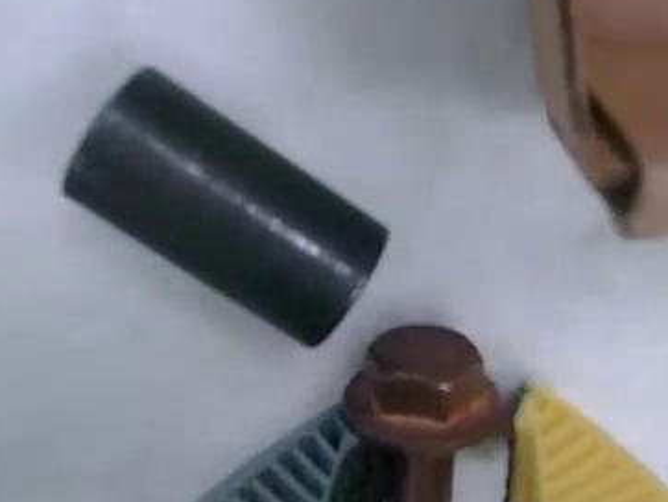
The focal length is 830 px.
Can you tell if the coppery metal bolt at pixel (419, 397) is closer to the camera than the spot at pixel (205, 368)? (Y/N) Y
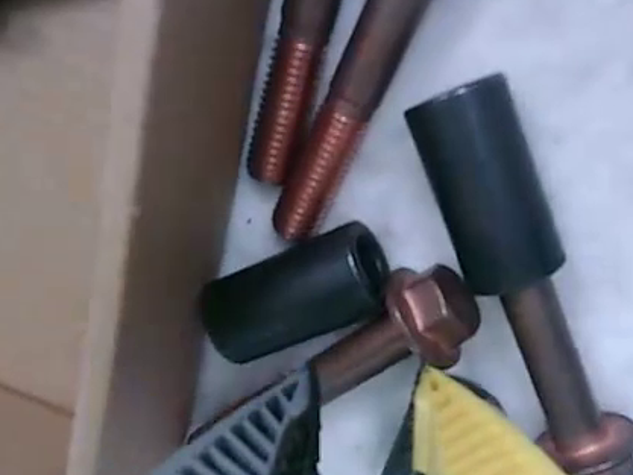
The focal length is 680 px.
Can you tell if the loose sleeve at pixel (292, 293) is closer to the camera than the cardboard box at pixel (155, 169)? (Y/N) N
